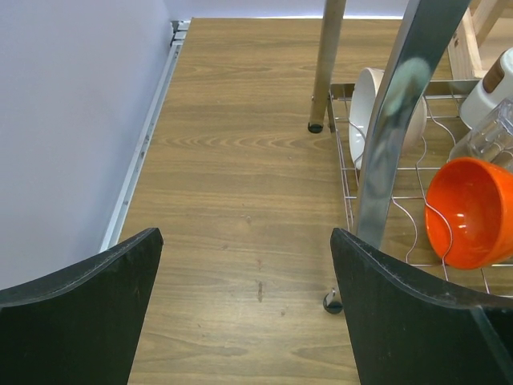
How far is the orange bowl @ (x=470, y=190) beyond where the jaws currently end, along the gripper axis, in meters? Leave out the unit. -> 0.134
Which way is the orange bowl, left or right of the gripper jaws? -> right
